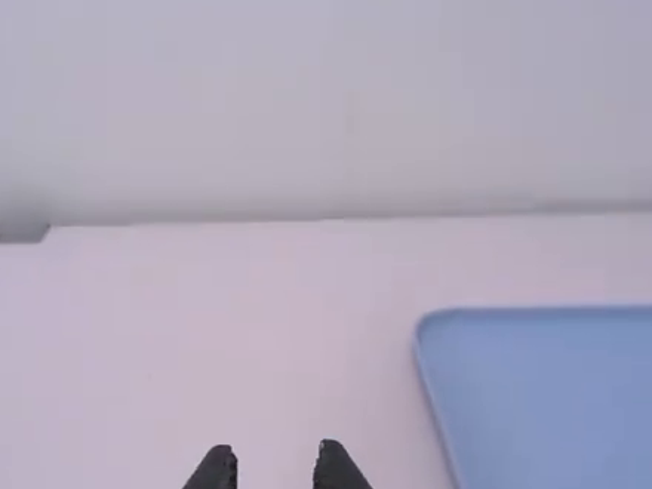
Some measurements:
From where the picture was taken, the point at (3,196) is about 56 cm away.
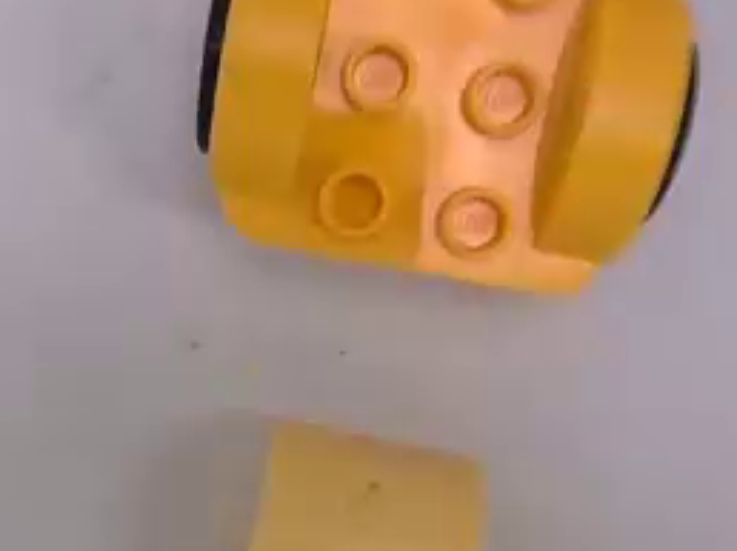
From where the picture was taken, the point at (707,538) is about 17 cm away.
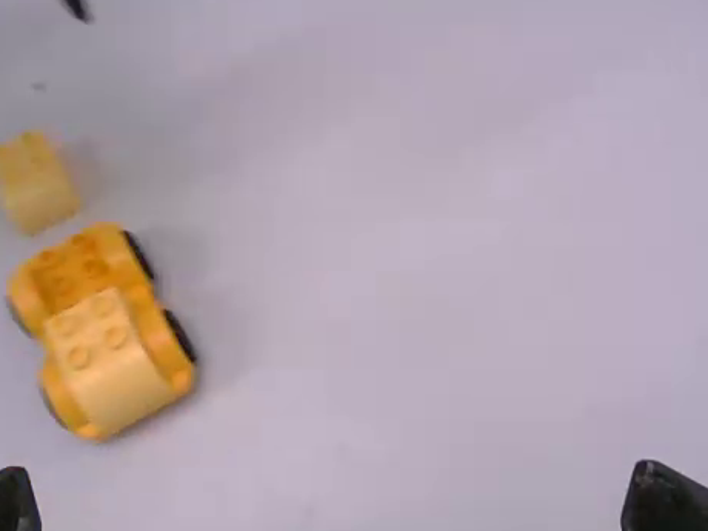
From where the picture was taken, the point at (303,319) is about 28 cm away.
